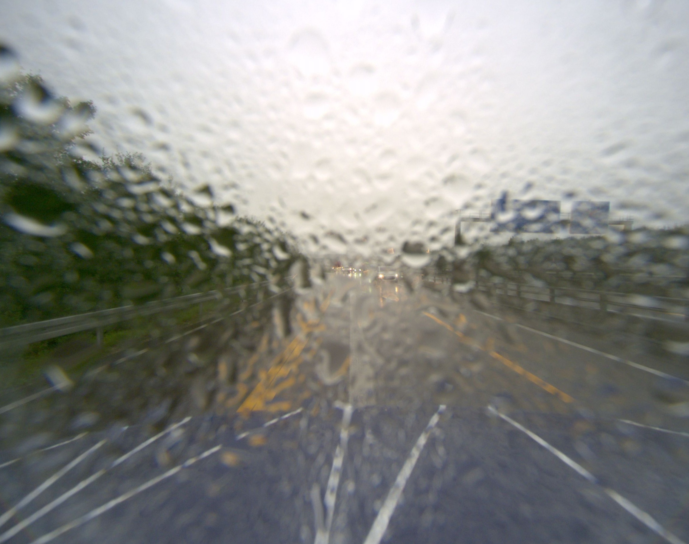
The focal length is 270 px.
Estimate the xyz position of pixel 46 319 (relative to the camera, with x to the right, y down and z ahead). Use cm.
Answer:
(-865, 138, 815)

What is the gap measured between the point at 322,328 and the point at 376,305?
5.14 m

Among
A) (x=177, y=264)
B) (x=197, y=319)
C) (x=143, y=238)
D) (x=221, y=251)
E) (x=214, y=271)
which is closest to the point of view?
(x=197, y=319)

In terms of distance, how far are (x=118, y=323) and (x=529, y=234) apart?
4097 cm

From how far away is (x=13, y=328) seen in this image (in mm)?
6910

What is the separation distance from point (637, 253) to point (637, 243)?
1924mm

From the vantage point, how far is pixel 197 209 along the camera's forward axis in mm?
20413

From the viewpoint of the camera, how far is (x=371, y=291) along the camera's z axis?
1922 centimetres

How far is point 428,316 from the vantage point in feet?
30.3

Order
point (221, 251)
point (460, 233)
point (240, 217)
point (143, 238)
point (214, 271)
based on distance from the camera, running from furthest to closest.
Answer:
point (460, 233) > point (240, 217) > point (214, 271) > point (221, 251) > point (143, 238)

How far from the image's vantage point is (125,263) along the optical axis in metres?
10.6

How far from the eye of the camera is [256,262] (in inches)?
1039

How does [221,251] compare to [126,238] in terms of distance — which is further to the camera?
[221,251]

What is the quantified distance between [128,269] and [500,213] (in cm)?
3757

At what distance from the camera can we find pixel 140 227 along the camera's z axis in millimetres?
11752

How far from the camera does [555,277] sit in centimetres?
1730

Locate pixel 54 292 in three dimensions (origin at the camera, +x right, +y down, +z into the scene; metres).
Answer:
(-8.10, 0.57, 7.81)

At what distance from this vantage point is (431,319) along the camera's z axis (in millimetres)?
8598

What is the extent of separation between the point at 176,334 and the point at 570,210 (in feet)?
148

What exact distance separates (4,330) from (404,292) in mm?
16326

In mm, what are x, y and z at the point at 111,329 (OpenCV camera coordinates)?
(-4882, 1199, 5827)

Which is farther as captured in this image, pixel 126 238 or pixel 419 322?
pixel 126 238

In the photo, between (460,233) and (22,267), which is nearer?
(22,267)
